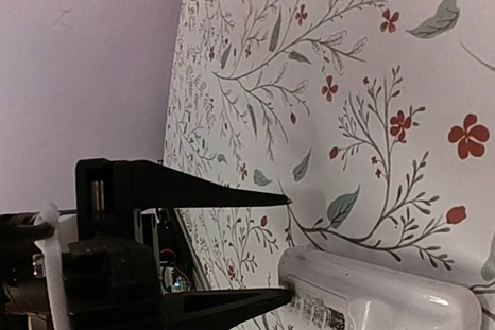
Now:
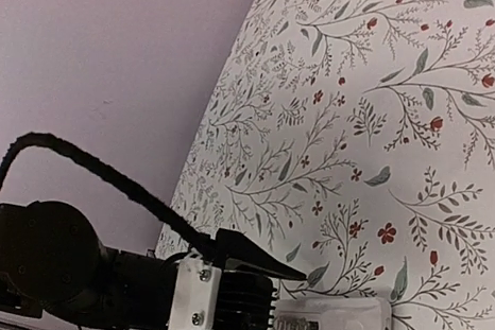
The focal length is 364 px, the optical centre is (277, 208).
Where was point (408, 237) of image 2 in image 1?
out of view
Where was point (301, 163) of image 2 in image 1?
[296, 19]
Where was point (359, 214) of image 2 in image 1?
[405, 96]
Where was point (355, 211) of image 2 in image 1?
[396, 90]
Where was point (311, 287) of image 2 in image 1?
[335, 227]
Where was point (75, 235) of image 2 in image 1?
moved
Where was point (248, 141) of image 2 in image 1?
[228, 7]
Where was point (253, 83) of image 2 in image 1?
out of view
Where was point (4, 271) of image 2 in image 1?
moved
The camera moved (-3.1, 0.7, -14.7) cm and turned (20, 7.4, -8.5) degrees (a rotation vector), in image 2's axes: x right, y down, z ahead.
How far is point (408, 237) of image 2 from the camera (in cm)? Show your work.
In image 1: out of view, so can't triangulate
Estimated depth ≈ 25.4 cm
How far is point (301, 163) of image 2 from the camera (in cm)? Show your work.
In image 1: (296, 19)
Lens distortion: too large to triangulate
Estimated depth ≈ 39.2 cm
